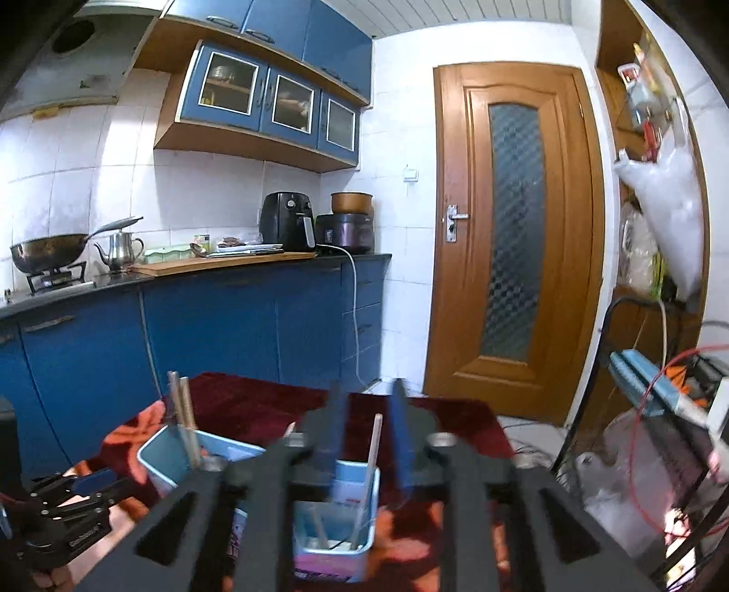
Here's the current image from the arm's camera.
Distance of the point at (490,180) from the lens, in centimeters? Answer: Looks like 108.9 cm.
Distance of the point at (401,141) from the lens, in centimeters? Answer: Looks like 132.8 cm.
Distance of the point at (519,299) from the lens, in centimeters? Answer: Looks like 117.1 cm.
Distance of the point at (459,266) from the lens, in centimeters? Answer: Looks like 125.5 cm.
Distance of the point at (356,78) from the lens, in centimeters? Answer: Looks like 117.7 cm.
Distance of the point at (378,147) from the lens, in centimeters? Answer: Looks like 140.8 cm.
